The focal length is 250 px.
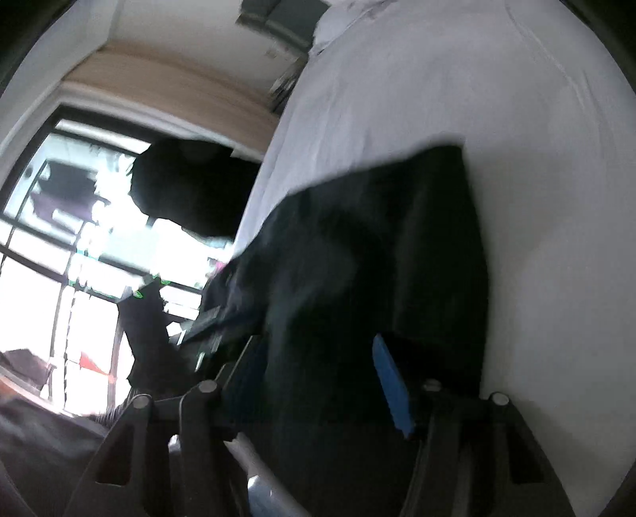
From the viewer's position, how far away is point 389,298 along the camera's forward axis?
14.0cm

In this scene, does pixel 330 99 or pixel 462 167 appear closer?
pixel 462 167

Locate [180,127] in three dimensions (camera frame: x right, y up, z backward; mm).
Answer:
(-998, 1041, -1354)

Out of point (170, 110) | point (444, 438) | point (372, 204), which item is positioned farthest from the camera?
point (170, 110)

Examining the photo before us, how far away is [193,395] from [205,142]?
1476 millimetres

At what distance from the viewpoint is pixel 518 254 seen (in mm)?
89

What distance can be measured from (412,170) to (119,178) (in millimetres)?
2507

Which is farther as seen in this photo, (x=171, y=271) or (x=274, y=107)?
(x=171, y=271)

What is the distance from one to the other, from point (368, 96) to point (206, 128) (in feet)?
5.337

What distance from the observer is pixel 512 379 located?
0.075 metres

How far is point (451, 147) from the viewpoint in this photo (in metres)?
0.133

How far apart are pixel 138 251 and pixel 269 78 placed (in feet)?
6.919

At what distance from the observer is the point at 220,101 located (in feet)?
4.785

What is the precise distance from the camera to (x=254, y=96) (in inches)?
65.28

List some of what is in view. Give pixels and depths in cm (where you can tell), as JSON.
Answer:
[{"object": "bright window", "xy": [59, 238]}, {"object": "dark pants", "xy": [378, 259], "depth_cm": 15.3}]

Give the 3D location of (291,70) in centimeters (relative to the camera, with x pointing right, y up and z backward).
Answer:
(-20.7, 160.2, -147.6)

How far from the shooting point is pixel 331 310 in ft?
0.529

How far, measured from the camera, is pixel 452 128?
5.53 inches
